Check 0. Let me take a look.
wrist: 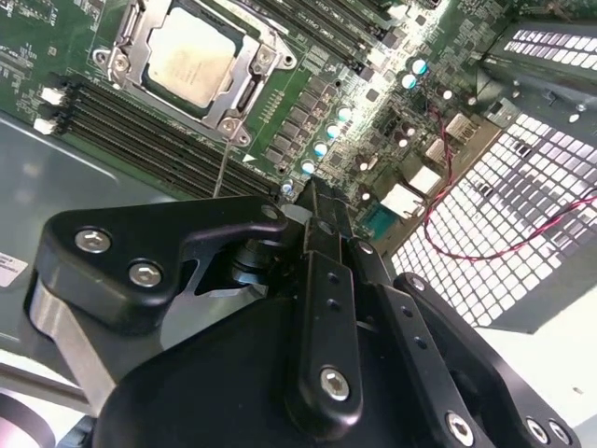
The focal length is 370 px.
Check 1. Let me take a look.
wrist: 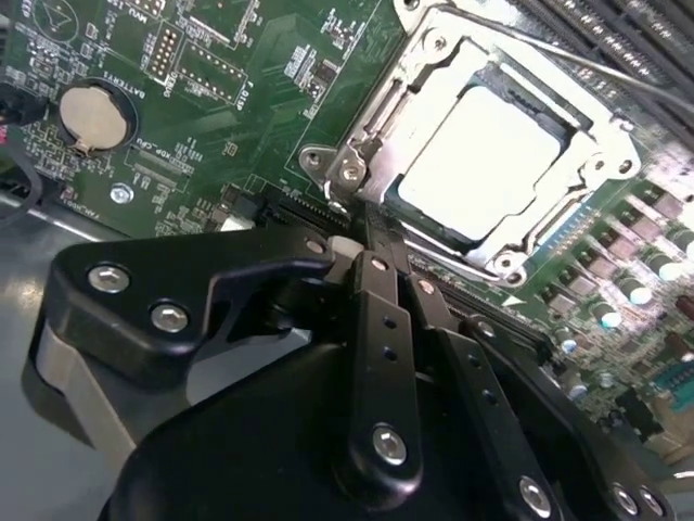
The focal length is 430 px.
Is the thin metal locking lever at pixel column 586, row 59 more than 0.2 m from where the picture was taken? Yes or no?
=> No.
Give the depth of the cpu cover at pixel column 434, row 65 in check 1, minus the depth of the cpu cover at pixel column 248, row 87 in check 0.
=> -0.092 m.
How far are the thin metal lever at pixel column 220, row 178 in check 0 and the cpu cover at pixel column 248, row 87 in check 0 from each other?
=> About 0.062 m.
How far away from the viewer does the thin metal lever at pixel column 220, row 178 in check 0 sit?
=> About 0.246 m.
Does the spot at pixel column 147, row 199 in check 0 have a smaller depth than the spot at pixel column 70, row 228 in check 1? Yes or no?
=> No.
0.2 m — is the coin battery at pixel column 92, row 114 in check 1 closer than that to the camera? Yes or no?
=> Yes.
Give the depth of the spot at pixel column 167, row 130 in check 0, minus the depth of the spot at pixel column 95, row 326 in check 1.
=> 0.168 m.
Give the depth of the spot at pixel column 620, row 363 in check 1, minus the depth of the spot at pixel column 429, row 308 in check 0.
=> 0.095 m.
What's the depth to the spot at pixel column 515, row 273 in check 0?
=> About 0.152 m.
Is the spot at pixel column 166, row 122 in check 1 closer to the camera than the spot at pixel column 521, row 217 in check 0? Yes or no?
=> Yes.
